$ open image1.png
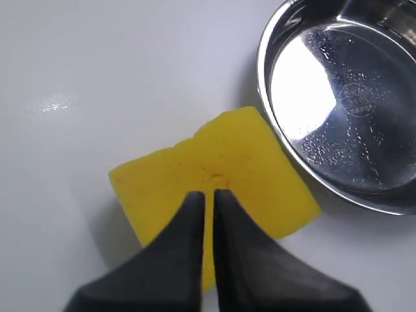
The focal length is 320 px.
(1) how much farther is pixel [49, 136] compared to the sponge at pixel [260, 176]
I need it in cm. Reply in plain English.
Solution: Roughly 4.7 cm.
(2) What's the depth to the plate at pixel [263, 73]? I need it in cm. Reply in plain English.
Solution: 28.8 cm or so.
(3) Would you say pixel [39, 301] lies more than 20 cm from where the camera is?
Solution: yes
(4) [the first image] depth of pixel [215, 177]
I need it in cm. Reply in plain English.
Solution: Depth: 23.0 cm.
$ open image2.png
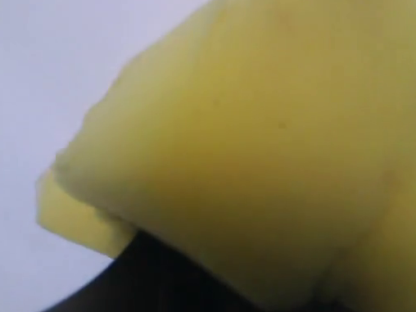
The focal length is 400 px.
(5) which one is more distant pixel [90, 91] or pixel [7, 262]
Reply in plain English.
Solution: Pixel [7, 262] is further.
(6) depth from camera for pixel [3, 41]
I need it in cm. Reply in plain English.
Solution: Somewhere near 11.2 cm.
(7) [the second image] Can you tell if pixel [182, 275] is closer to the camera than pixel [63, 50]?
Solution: yes
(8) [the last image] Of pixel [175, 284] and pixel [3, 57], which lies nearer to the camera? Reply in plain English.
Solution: Pixel [175, 284] is nearer the lens.
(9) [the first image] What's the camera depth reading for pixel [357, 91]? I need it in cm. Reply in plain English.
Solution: Around 33.9 cm.
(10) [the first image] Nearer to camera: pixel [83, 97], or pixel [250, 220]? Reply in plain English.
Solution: Pixel [250, 220], it seems.
